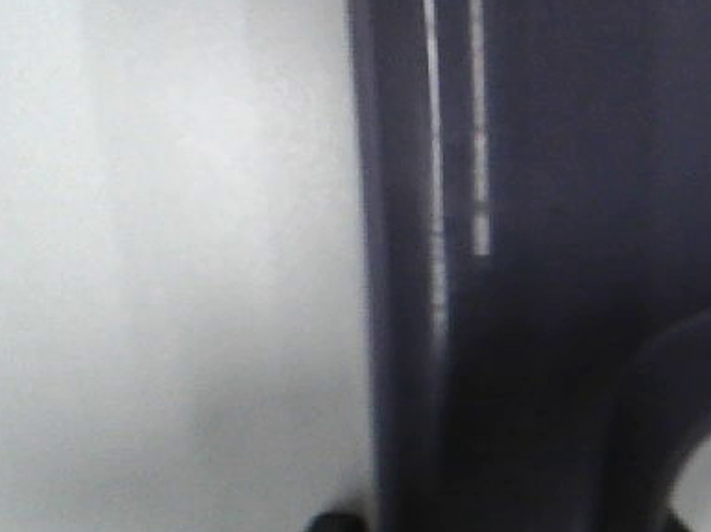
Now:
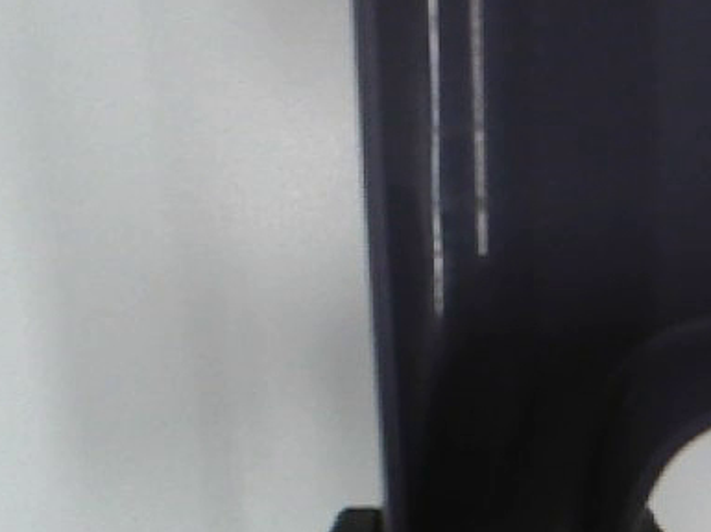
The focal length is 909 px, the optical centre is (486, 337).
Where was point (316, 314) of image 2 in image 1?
[217, 389]
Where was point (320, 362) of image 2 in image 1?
[229, 453]
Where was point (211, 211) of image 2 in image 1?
[45, 254]
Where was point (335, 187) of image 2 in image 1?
[225, 209]
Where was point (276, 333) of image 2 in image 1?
[161, 418]
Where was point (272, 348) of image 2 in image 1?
[159, 438]
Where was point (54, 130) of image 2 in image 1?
out of view
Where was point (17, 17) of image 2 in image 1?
out of view
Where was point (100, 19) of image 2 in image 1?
out of view
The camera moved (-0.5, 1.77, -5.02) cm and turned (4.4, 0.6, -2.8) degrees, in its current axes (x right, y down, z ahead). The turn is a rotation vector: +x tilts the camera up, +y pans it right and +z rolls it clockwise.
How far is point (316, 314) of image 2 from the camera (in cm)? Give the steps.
Match in image 1: (217, 389)
Lens distortion: small
Corrected for the turn = (217, 389) rotated by (-4.4, -0.6, 2.8) degrees = (201, 446)
Disparity in y = 446 - 314 = 132 px
Pixels from centre = 446 - 337 = 109 px
Depth = (focal length × move down - pixels from centre × move ahead) / disparity = (909 × 1.77 - 109 × (-5.02)) / 132 = (1608.93 - (-547.18)) / 132 = 2156.11 / 132 = 16.3 cm
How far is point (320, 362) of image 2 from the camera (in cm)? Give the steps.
Match in image 1: (229, 453)
Lens distortion: small
Corrected for the turn = (229, 453) rotated by (-4.4, -0.6, 2.8) degrees = (208, 512)
Disparity in y = 512 - 362 = 150 px
Pixels from centre = 512 - 337 = 175 px
Depth = (focal length × move down - pixels from centre × move ahead) / disparity = (909 × 1.77 - 175 × (-5.02)) / 150 = (1608.93 - (-878.5)) / 150 = 2487.43 / 150 = 16.6 cm
